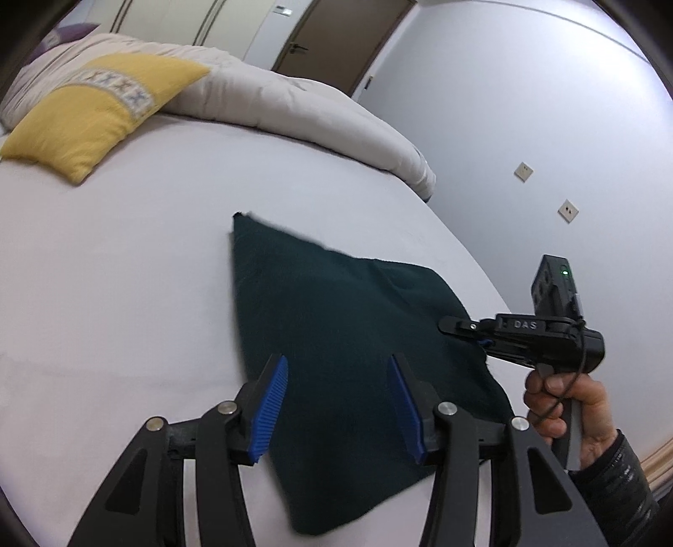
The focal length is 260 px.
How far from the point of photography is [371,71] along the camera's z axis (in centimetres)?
193.2

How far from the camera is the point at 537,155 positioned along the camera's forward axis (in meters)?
0.883

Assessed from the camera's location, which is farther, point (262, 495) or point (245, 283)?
point (245, 283)

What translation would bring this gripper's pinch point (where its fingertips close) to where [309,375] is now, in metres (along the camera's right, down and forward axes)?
(-0.021, 0.034, 0.064)

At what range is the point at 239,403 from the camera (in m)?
0.080

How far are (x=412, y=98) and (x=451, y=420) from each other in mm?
2246

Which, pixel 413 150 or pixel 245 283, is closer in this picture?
pixel 245 283

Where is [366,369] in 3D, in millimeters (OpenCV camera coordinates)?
(25, 68, 206)

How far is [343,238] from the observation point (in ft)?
1.283

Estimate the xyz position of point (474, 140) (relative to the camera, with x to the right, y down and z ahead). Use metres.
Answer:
(0.825, -0.883, 1.201)

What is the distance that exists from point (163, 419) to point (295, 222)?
33.3 centimetres

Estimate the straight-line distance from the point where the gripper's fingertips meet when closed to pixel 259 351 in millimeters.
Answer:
98

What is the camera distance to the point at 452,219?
137.6 centimetres

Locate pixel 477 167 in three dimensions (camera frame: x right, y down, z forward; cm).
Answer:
(81.0, -69.6, 121.0)

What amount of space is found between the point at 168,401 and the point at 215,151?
0.447 metres

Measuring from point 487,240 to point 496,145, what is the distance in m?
0.571

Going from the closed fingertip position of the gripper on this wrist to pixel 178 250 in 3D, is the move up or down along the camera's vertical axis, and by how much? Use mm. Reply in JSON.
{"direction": "up", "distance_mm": 75}

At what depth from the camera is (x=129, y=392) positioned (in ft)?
0.439

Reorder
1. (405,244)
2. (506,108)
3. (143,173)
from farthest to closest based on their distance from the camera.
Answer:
1. (506,108)
2. (405,244)
3. (143,173)

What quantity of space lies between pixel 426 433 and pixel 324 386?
133mm

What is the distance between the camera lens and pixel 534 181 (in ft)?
3.037

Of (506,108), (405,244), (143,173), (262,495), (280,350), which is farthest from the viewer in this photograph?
(506,108)

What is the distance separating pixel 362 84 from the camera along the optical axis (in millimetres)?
2063

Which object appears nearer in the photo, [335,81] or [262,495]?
[262,495]

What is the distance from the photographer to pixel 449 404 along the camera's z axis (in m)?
0.076

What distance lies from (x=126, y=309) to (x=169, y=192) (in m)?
0.198

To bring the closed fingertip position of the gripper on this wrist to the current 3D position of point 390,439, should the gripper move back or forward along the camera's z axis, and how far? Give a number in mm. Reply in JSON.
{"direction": "forward", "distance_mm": 49}
